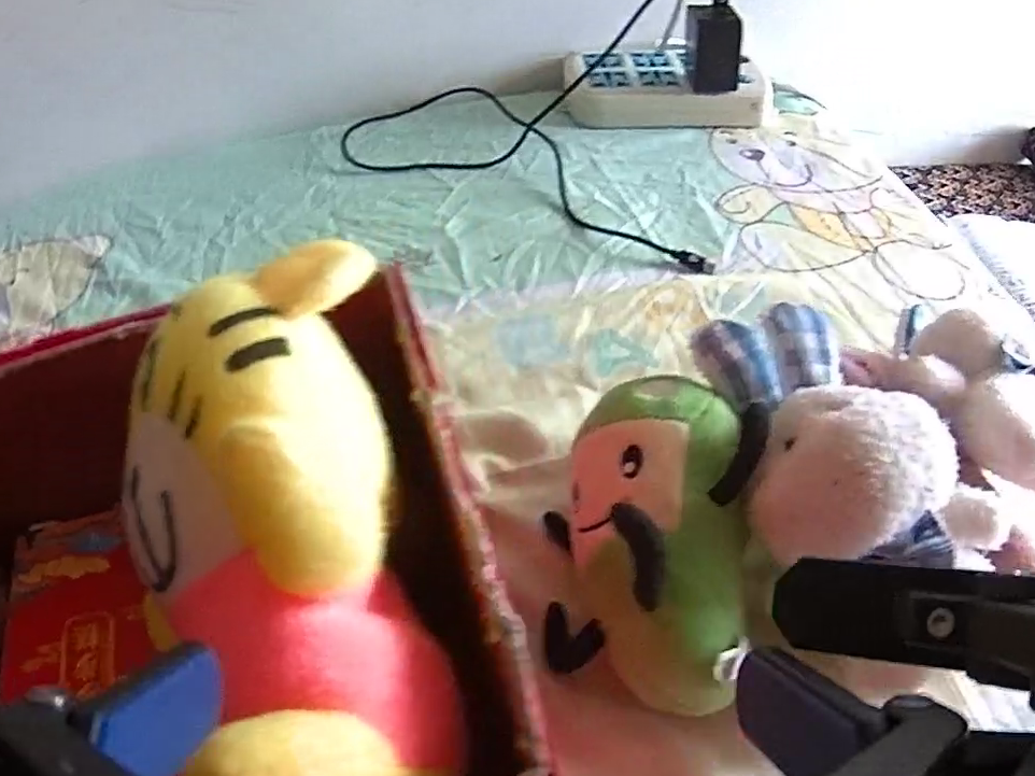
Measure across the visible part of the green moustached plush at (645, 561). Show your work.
Physical size ≈ 12.2 cm
Edge pixels: (632, 691), (666, 376)
Size in the image = √((666 - 632)² + (691 - 376)²) = 317 px
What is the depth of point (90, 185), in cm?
59.6
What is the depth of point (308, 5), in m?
0.552
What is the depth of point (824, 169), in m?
0.553
